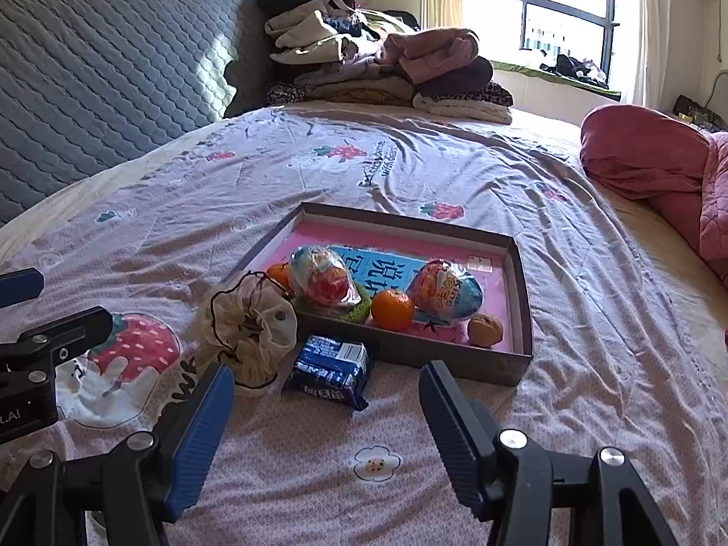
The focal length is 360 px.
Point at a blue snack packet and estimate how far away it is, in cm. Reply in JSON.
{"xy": [329, 371], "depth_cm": 26.6}
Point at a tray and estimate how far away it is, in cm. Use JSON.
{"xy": [524, 309], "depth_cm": 32.4}
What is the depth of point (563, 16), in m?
2.187
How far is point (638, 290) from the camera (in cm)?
35.9
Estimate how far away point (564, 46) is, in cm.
236.1
